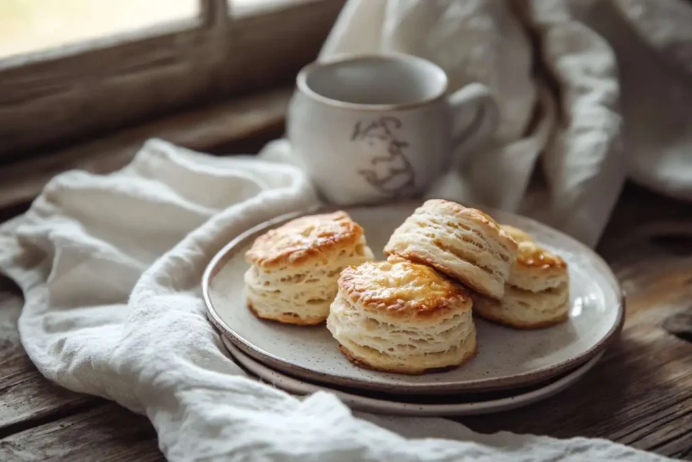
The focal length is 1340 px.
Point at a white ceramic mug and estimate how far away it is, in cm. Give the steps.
Position in the image: (382, 124)
Endpoints: (287, 131), (497, 116)
Size in the image = √((497 - 287)² + (131 - 116)²) = 211 px
Actual size ≈ 12.3 cm
Distance = focal length · actual size / size in the image = 1340 · 12.3 / 211 = 78.1 cm
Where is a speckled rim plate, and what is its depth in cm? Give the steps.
Position in the image: (492, 340)
Endpoints: (209, 316), (621, 322)
Size in the image = √((621 - 209)² + (322 - 316)²) = 412 px
Actual size ≈ 20.7 cm
Distance = focal length · actual size / size in the image = 1340 · 20.7 / 412 = 67.3 cm
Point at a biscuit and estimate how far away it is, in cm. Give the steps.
Position in the image: (401, 318)
Endpoints: (332, 302), (474, 335)
Size in the image = √((474 - 332)² + (335 - 302)²) = 146 px
Actual size ≈ 6.9 cm
Distance = focal length · actual size / size in the image = 1340 · 6.9 / 146 = 63.3 cm
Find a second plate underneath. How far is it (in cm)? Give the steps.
Position in the image: (412, 405)
Endpoints: (232, 355), (592, 366)
Size in the image = √((592 - 232)² + (366 - 355)²) = 360 px
Actual size ≈ 17.0 cm
Distance = focal length · actual size / size in the image = 1340 · 17.0 / 360 = 63.3 cm
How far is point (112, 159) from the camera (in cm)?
84.1
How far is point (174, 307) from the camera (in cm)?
67.3
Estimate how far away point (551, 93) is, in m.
0.877
